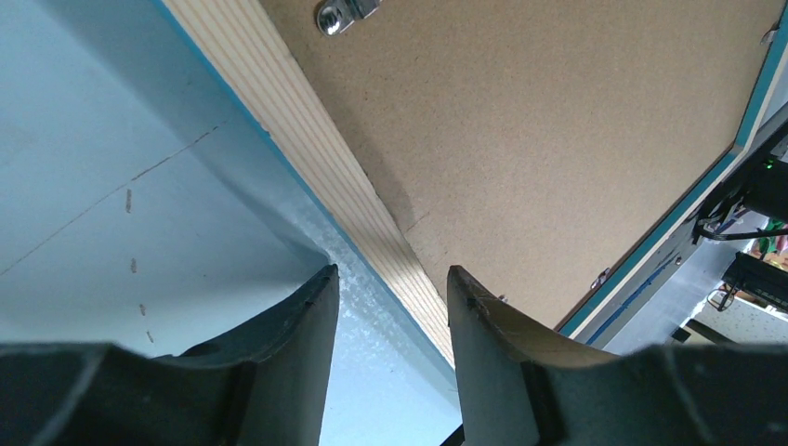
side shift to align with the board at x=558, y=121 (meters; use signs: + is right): 0.079
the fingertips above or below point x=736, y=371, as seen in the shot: above
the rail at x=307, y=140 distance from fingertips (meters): 0.064
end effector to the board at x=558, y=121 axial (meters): 0.078
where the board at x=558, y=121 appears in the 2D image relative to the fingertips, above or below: above
